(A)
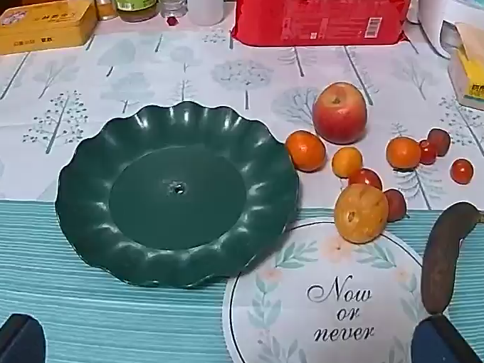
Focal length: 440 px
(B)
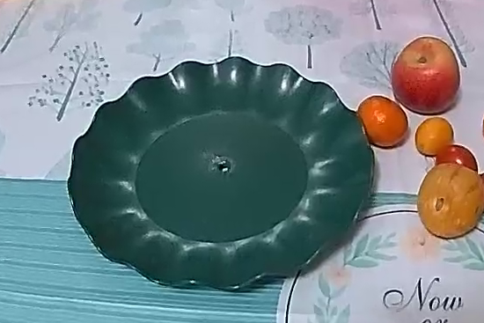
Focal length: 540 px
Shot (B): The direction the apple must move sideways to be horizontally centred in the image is left.
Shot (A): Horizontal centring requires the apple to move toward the left.
